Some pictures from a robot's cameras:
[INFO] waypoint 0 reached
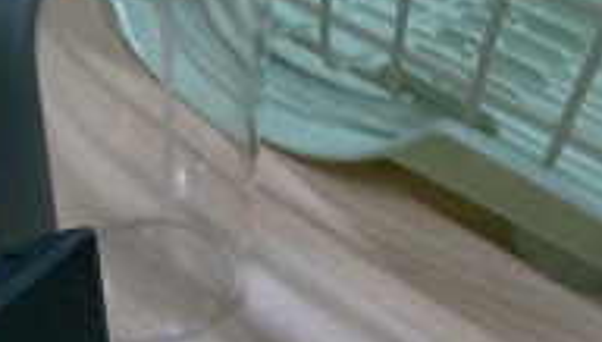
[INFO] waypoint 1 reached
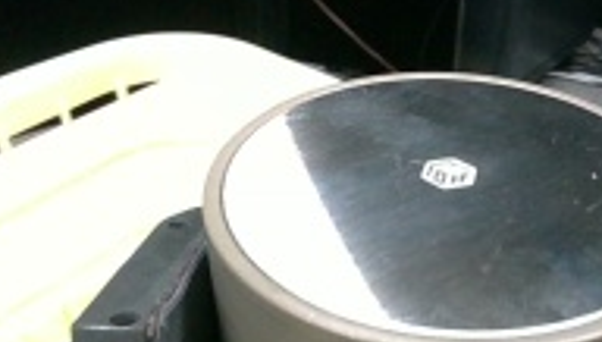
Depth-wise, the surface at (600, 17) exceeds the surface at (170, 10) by 450 millimetres.
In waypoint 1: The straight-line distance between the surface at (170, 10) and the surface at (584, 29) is 1143 millimetres.
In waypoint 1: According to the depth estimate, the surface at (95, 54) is 310 millimetres from the camera.
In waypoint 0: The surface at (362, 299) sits 228 millimetres from the camera.
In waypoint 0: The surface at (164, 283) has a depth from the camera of 198 millimetres.
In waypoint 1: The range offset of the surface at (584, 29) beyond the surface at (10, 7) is 617 millimetres.
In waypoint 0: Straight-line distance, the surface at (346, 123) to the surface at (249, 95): 113 millimetres.
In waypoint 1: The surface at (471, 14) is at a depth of 1470 millimetres.
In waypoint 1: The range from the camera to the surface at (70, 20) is 1331 millimetres.
